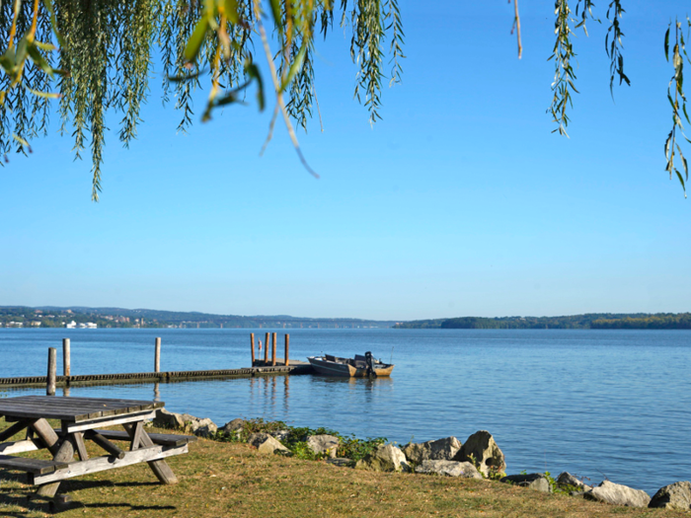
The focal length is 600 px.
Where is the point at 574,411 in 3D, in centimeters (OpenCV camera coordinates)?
(1057, 708, 2794)

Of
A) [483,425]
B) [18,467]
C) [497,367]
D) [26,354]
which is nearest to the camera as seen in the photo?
[18,467]

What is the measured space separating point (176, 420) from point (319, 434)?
10.6ft

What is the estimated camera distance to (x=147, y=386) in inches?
1303

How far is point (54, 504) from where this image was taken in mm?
6758

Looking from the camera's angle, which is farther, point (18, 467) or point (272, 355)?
point (272, 355)

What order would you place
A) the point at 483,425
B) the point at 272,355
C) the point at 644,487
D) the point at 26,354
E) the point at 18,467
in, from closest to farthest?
the point at 18,467 < the point at 644,487 < the point at 483,425 < the point at 272,355 < the point at 26,354

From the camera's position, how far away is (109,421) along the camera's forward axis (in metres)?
6.77

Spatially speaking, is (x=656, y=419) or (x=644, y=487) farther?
(x=656, y=419)

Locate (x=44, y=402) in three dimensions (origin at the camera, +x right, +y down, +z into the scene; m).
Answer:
(-3.70, 1.76, 7.43)

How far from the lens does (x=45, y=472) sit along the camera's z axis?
607cm

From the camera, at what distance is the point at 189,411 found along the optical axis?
24.4 metres

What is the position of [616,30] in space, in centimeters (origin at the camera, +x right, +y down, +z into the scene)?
(196, -166, 438)

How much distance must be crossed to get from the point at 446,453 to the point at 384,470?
8.37ft

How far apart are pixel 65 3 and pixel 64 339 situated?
25452 mm

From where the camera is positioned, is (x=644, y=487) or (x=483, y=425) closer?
(x=644, y=487)

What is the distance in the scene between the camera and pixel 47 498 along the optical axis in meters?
6.76

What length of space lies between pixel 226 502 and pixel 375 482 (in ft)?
7.38

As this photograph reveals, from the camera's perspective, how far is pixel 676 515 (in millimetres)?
7770

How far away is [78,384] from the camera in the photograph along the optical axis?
3088 centimetres

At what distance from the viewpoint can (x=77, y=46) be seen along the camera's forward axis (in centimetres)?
502

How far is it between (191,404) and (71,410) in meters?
21.4

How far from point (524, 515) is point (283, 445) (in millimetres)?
5681
